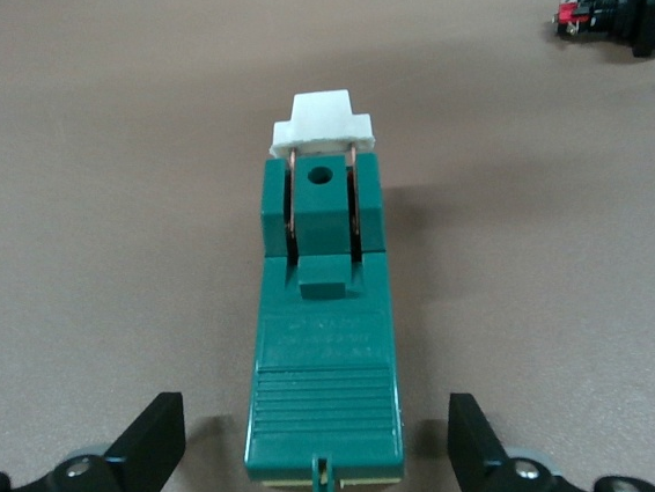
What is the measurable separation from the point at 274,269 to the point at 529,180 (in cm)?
13.3

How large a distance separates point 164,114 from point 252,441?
20.7 centimetres

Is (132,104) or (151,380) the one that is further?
(132,104)

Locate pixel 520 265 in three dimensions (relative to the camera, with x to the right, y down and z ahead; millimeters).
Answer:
(79, 8, 181)

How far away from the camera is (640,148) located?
217 millimetres

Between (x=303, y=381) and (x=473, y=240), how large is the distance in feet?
0.337

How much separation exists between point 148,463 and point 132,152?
0.562ft

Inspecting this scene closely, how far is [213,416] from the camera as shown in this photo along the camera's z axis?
154 millimetres

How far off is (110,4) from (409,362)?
367 mm

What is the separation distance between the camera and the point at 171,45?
0.312 m

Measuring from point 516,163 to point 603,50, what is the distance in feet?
0.413

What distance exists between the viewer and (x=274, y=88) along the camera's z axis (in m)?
0.271

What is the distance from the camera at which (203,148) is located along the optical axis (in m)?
0.242

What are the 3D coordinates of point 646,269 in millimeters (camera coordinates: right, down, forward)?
(129, 9, 175)

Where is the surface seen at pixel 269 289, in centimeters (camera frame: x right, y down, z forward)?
(-1.9, 1.4, 14.6)

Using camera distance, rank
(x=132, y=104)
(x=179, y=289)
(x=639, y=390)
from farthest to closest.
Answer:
(x=132, y=104), (x=179, y=289), (x=639, y=390)

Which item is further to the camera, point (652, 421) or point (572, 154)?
point (572, 154)

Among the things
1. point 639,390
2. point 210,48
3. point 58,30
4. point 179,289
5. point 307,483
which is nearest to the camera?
point 307,483

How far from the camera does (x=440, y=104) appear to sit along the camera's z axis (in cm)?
25.0

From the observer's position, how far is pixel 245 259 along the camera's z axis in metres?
0.194

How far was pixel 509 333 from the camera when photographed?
16.3 centimetres

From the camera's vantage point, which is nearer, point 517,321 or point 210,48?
point 517,321

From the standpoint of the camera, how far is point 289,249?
15.4cm
